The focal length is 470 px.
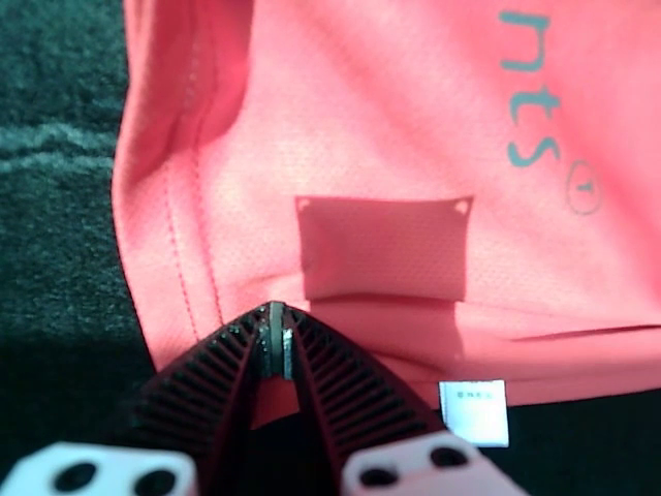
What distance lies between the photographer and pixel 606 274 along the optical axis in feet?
0.420

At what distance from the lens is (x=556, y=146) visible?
121 millimetres

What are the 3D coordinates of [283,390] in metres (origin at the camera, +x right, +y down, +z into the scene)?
(-0.009, 0.039, 0.124)

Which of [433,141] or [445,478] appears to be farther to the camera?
[433,141]

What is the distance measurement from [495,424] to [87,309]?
115mm

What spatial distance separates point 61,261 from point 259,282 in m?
0.051

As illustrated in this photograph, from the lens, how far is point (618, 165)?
124 millimetres

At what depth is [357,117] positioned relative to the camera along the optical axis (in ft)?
0.379

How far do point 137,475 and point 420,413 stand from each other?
0.159 ft

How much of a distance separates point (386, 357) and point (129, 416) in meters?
0.069

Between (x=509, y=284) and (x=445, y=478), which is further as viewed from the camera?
(x=509, y=284)

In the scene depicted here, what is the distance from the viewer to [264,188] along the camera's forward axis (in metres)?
0.117

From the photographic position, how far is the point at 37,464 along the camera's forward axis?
72 mm

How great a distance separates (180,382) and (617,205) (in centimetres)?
11.8

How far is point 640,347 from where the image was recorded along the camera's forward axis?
13.2 centimetres

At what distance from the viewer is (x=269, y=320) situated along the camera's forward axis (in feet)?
0.386

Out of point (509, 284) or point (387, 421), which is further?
point (509, 284)

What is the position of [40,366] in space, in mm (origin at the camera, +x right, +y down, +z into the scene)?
(-78, 35, 131)

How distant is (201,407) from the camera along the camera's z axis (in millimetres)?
88

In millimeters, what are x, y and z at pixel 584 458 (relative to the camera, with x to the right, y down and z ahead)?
(82, 67, 145)
